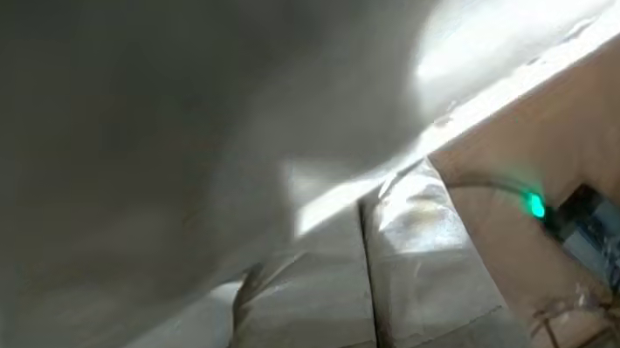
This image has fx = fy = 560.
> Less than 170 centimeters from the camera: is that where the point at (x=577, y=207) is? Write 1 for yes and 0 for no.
1
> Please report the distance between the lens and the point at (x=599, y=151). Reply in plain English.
Somewhere near 87.3 centimeters.
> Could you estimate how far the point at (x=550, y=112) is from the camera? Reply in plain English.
Somewhere near 83.5 centimeters.
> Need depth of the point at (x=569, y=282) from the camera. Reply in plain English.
The camera is 96.5 centimeters from the point at (x=569, y=282).
